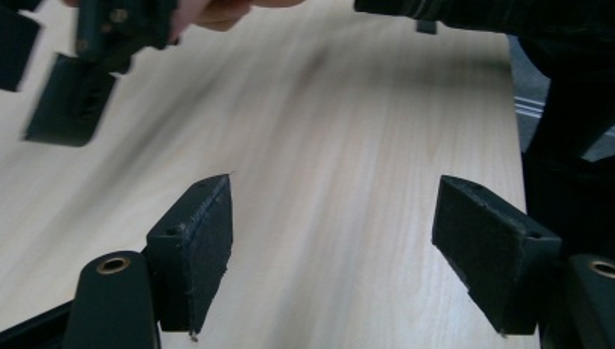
Find the depth of the surface at (18, 251). Roughly is fine.
Answer:
Approximately 7 inches
Can you tell how far the surface at (420, 284) is from the camera? Roughly is fine.
Answer:
Approximately 8 inches
closer to camera: the surface at (559, 311) or the surface at (6, 115)?
Answer:
The surface at (559, 311)
Can you estimate how far the surface at (183, 182) is from the surface at (559, 311)? Roughly is fine.
Answer:
Approximately 8 inches
Please identify which of the surface at (183, 182) and the surface at (38, 65) is nearest the camera.
Answer:
The surface at (183, 182)
From the viewpoint of this shot, is the surface at (319, 198) under 10 inches away?
Answer:
Yes
